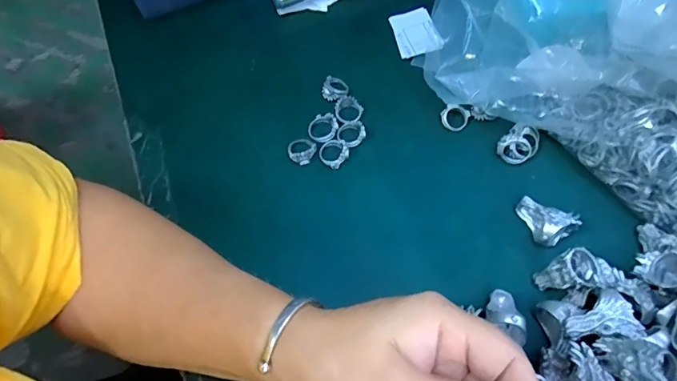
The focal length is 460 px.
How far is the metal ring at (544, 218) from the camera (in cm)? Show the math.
Edge pixels: (516, 206), (578, 229)
Real size ≈ 4.5 cm
Apparent size = sqrt((578 - 516)^2 + (229 - 206)^2) = 66 px
Depth = focal length * real size / apparent size = 460 * 4.5 / 66 = 31.4 cm
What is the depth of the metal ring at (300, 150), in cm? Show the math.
Edge pixels: (286, 149), (317, 149)
Real size ≈ 2.3 cm
Apparent size = 317 - 286 = 31 px
Depth = focal length * real size / apparent size = 460 * 2.3 / 31 = 34.1 cm
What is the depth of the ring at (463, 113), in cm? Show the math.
Edge pixels: (439, 115), (471, 115)
Real size ≈ 2.5 cm
Apparent size = 471 - 439 = 32 px
Depth = focal length * real size / apparent size = 460 * 2.5 / 32 = 35.9 cm
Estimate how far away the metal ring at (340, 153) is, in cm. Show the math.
Edge pixels: (343, 142), (324, 164)
Real size ≈ 2.2 cm
Apparent size = sqrt((343 - 324)^2 + (164 - 142)^2) = 29 px
Depth = focal length * real size / apparent size = 460 * 2.2 / 29 = 34.9 cm
